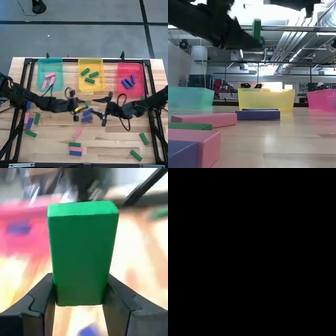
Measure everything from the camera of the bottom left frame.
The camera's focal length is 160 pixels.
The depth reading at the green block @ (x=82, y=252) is 77 millimeters.
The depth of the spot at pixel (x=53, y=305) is 91 millimeters.
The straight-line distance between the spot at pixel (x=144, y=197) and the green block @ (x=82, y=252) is 515 millimeters.
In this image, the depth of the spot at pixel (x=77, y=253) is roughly 77 millimeters.
